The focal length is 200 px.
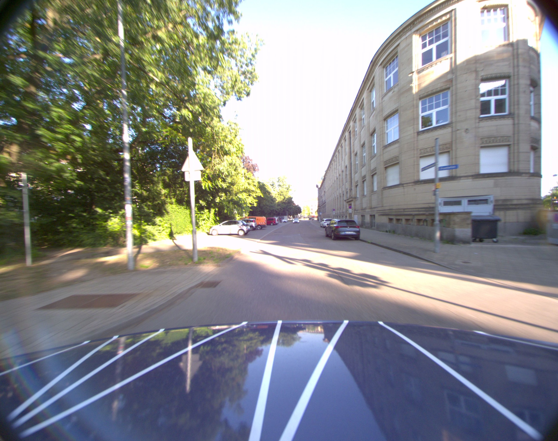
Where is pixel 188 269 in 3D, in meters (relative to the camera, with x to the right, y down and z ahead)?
(-3.05, 1.56, 6.56)

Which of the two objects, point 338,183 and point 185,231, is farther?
point 338,183

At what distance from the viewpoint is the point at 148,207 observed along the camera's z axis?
13.9 metres

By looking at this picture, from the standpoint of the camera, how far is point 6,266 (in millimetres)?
6486

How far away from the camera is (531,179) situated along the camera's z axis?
12.4m

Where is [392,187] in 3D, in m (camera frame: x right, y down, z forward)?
(9.61, -3.02, 16.75)

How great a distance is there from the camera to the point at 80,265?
7017 millimetres

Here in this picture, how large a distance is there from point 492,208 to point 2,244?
2333cm

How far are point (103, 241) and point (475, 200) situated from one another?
22.5 m

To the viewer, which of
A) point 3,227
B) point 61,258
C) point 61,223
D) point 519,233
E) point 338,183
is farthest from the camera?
point 338,183

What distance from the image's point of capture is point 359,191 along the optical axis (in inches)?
987

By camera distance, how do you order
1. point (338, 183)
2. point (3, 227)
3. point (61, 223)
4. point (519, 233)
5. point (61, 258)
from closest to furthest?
point (3, 227), point (61, 258), point (61, 223), point (519, 233), point (338, 183)

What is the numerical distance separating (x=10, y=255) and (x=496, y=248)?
19.4 metres

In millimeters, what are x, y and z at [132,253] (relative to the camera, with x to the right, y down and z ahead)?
(-7573, 1559, 10062)

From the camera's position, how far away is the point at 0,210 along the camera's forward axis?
6293 mm

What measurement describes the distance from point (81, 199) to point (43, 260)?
497 cm

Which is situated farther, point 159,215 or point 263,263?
point 159,215

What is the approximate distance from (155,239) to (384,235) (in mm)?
17016

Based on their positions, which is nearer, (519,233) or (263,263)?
(263,263)

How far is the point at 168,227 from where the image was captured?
47.2 ft

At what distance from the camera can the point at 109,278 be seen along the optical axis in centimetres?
553

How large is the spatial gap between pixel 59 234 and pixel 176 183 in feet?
23.3

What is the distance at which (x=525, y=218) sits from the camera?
40.2 ft
